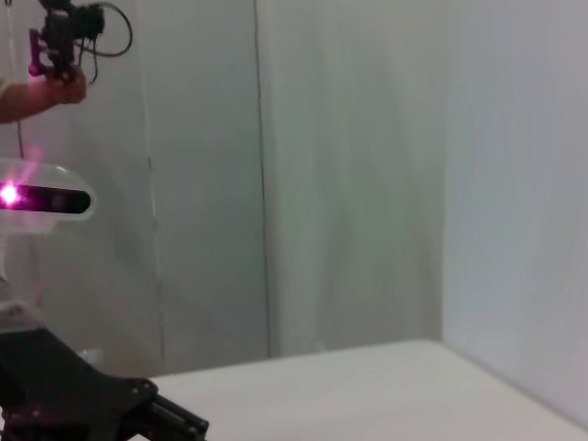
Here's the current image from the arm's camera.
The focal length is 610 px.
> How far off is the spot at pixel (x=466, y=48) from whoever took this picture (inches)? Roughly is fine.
The depth is 30 inches.
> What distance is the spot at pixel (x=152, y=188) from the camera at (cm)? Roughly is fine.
Around 212 centimeters.
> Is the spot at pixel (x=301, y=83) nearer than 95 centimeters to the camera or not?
no
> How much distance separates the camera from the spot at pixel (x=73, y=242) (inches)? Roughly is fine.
82 inches from the camera.
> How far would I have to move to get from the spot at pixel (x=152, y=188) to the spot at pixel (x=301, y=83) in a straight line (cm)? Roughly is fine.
approx 69 centimeters
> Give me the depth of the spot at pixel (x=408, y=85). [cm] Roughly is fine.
117 centimeters, roughly.
